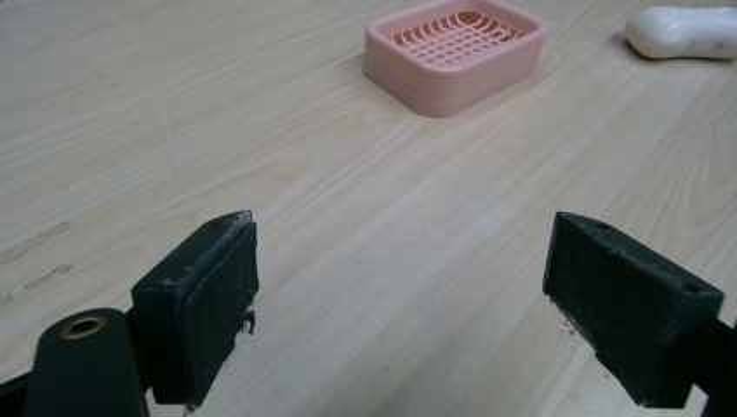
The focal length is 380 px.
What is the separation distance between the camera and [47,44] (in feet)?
0.966

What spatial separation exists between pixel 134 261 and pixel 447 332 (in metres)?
0.148

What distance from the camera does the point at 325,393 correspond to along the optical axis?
0.145 meters

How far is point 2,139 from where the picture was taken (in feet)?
0.740

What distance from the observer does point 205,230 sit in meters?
0.080

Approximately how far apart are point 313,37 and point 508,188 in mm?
209

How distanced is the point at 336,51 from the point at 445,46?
0.284 feet

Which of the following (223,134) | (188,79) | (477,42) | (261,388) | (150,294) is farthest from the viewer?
(477,42)

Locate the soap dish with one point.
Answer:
(456, 52)

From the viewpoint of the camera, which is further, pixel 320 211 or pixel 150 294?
pixel 320 211

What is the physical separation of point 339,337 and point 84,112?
0.226 m

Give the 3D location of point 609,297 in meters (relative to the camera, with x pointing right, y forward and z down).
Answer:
(0.050, 0.078, 0.019)

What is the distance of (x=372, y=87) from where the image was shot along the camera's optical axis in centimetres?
27.3

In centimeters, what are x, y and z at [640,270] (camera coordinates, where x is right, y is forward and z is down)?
(5.1, 7.0, 1.2)

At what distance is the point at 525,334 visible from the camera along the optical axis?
162 millimetres

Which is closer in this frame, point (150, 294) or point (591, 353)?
point (150, 294)

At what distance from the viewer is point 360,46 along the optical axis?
0.310 meters

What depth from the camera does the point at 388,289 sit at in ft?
0.569
